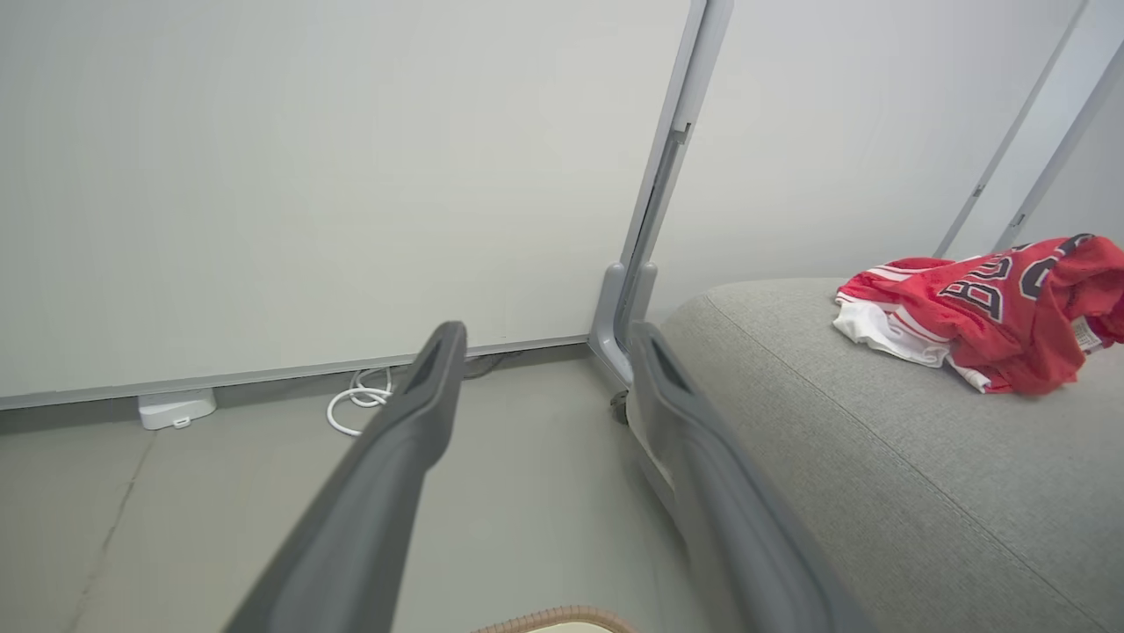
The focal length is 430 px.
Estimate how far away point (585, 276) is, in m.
0.791
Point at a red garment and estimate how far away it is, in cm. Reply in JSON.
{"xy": [1001, 301], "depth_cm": 36.0}
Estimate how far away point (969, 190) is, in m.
1.134
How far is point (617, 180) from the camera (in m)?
0.712
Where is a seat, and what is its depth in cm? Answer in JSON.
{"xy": [950, 486], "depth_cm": 30.0}
